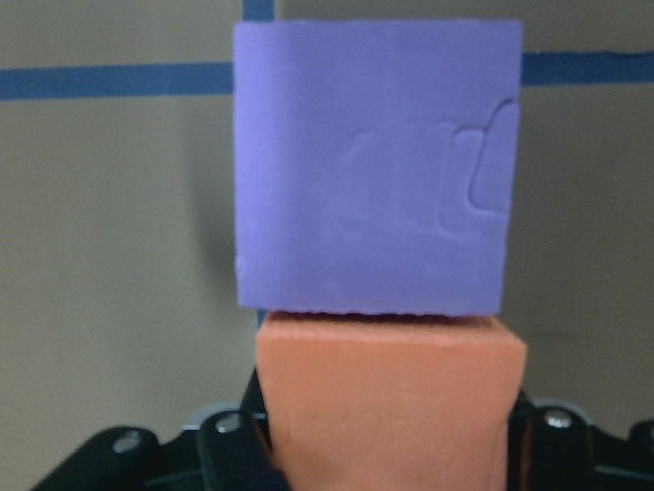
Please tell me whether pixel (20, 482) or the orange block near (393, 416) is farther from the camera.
pixel (20, 482)
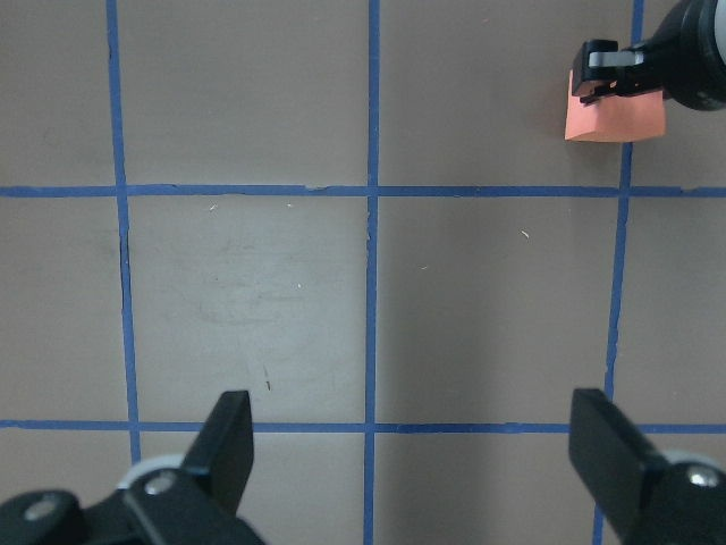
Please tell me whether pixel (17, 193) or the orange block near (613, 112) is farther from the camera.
pixel (17, 193)
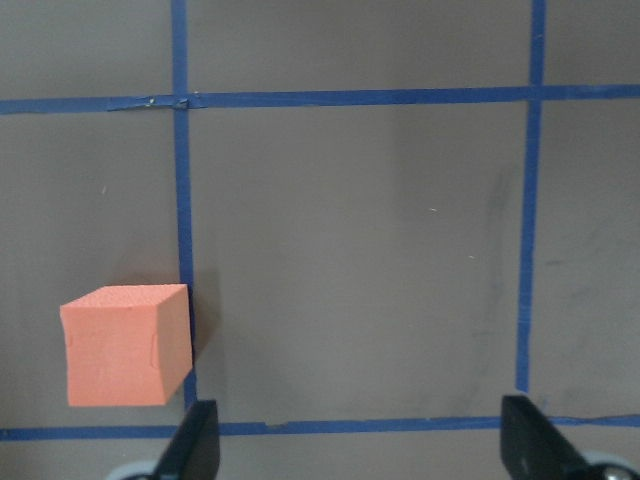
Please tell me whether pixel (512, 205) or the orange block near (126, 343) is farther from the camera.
pixel (512, 205)
